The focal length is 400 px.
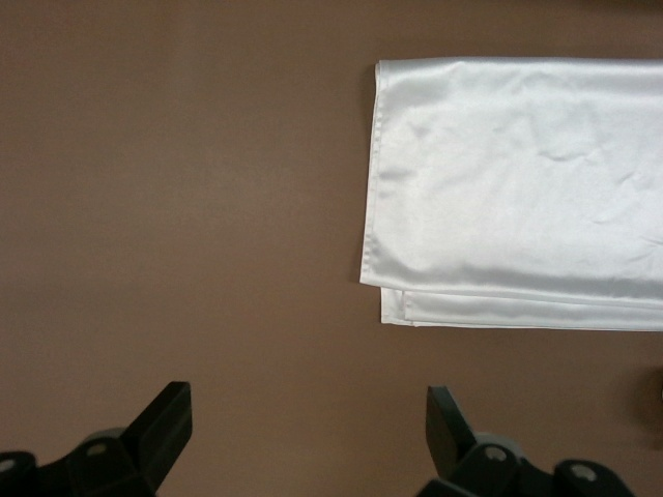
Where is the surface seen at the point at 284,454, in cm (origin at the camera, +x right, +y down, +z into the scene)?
(-7.5, 30.2, 59.9)

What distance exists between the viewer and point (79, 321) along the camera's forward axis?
0.599m

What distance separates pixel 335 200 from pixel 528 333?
13.00 inches

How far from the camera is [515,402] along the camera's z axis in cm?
57.1

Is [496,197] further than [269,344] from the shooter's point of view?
No

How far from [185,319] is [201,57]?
1.226 ft

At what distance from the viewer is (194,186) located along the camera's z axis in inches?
22.52

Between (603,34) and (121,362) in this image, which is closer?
(603,34)

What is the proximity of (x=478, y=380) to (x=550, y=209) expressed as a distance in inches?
10.18

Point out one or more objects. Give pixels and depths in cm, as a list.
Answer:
- cloth [518, 187]: 54.2 cm

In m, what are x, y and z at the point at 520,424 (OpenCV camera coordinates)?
(0.268, 0.247, 0.574)

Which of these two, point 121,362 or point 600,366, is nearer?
point 600,366

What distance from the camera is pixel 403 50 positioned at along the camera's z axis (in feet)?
1.769

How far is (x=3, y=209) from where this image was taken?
0.591 m

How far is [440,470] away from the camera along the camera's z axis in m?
0.126

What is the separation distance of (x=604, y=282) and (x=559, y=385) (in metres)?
0.158

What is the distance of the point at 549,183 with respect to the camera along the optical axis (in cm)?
53.9

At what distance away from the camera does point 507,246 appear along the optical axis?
54.8 centimetres
